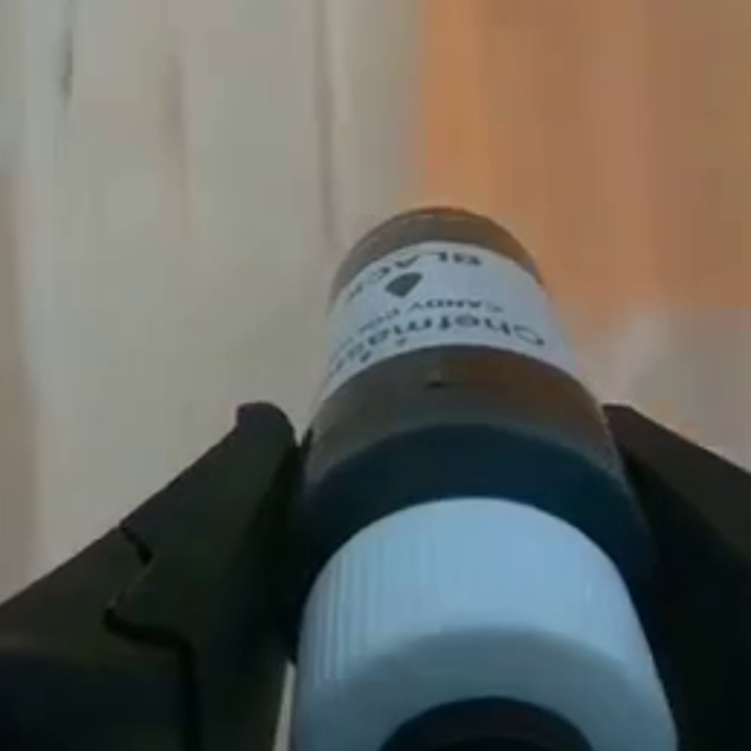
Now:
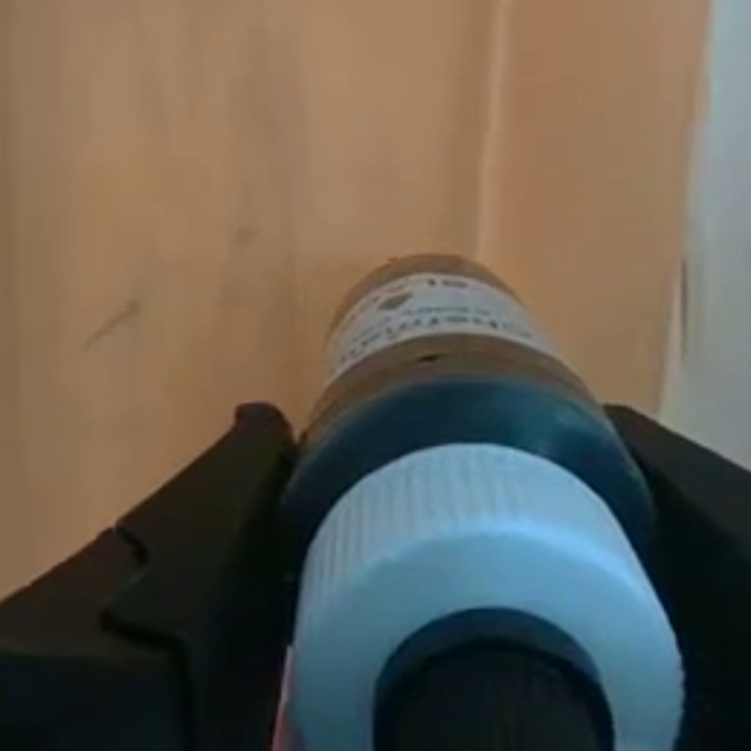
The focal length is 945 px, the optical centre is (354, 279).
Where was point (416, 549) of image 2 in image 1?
moved
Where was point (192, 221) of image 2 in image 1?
out of view
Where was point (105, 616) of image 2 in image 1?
on the gripper
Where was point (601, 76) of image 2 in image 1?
out of view
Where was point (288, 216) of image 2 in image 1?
out of view
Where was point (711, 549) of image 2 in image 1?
on the gripper
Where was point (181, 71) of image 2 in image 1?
out of view
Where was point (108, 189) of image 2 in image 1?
out of view
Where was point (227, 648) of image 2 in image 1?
on the gripper
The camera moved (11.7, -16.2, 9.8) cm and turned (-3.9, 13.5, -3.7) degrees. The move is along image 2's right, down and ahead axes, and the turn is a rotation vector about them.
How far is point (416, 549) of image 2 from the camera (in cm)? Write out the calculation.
Match in image 1: it moved, so can't triangulate
Estimated depth ~ 6.6 cm
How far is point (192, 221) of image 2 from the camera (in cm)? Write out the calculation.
Match in image 1: out of view, so can't triangulate
Estimated depth ~ 17.6 cm
